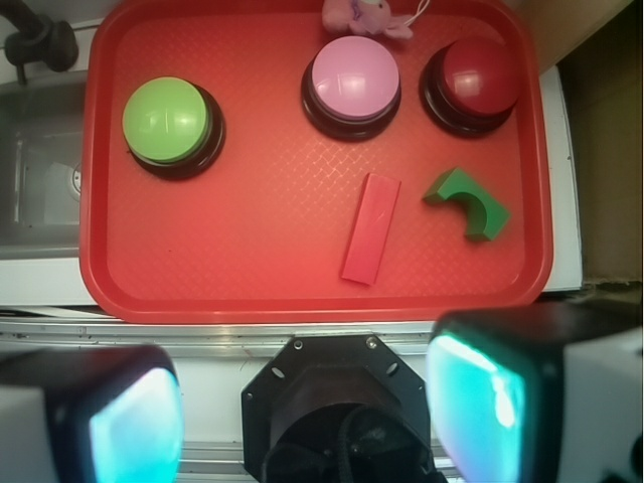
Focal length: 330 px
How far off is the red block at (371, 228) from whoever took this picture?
Roughly 0.273 m
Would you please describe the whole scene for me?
A red textured tray holds three round buttons with black bases, topped in lime green, pink and dark red, along with a long red block and a green arch-shaped block. A small pink toy-like item with a cord sits at the tray's top edge, and part of a grey sink with a dark tap is visible on the left. Two dark gripper fingers with glowing blue-green surfaces appear at the bottom.
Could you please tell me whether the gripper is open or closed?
It appears to be open.
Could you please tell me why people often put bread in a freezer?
Freezing bread slows mould and staling, so it keeps for longer.
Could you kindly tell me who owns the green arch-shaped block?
I'm sorry, but I can't tell who owns it from the photo.
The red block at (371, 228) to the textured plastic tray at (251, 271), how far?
Roughly 0.108 m
